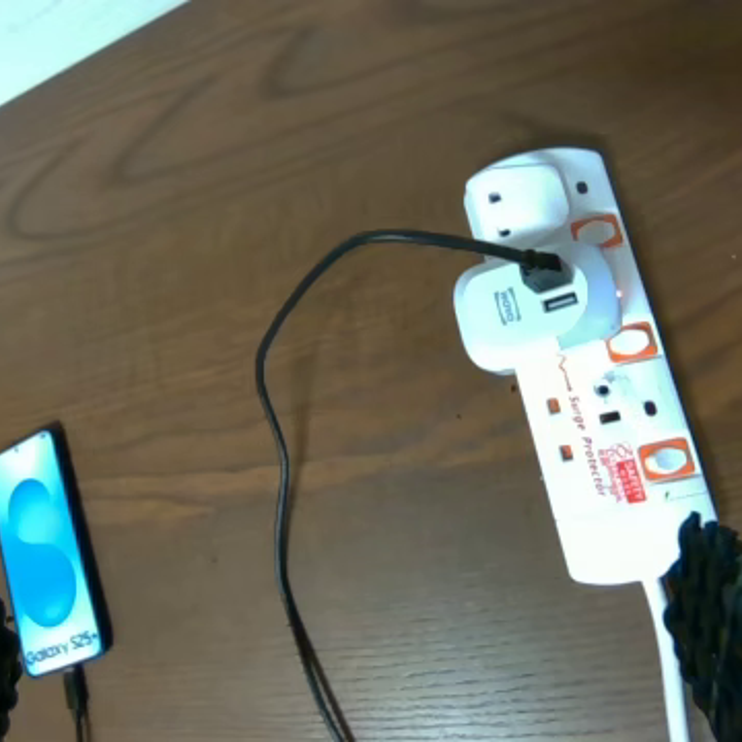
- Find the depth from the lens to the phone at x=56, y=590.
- 0.449 metres
